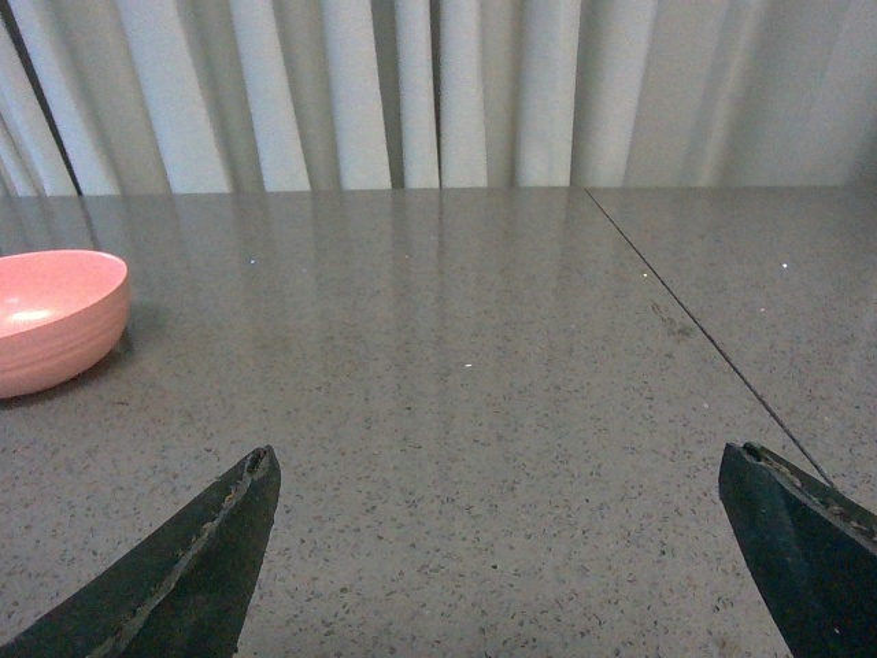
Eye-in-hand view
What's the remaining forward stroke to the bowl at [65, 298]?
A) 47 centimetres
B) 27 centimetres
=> B
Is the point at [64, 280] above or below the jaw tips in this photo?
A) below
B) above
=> B
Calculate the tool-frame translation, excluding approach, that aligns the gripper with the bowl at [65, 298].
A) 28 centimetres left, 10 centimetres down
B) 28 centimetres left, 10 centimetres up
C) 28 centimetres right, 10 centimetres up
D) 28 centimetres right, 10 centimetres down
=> A
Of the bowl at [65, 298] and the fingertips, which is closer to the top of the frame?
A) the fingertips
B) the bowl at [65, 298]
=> B
